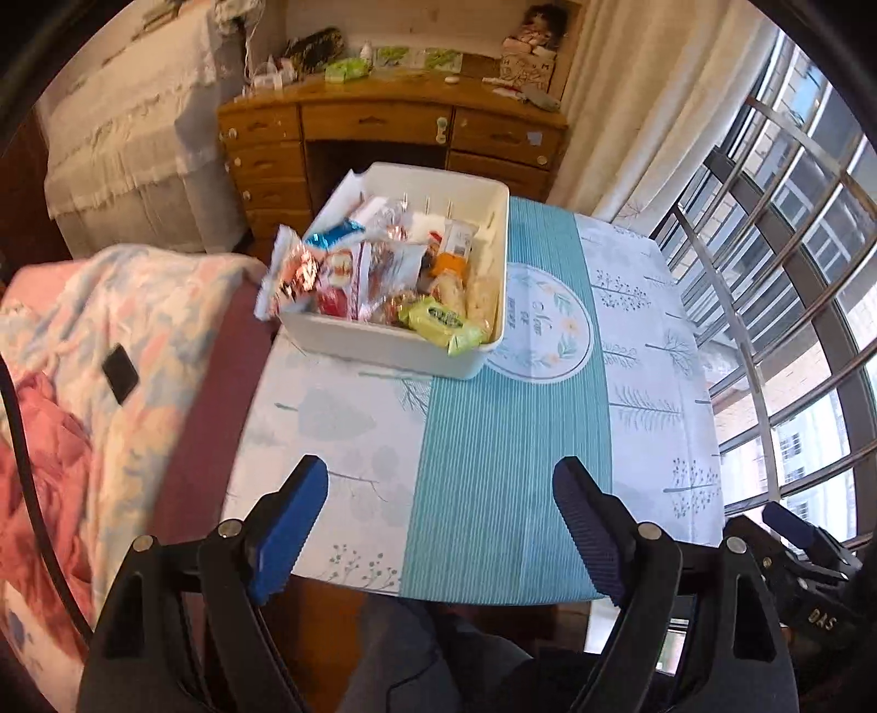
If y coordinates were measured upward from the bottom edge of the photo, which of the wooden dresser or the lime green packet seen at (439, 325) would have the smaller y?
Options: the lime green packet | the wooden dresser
the lime green packet
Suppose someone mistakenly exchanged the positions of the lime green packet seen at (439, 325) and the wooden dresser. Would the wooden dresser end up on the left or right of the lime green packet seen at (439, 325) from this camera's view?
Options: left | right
right
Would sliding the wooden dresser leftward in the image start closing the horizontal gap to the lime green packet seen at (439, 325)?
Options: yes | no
no
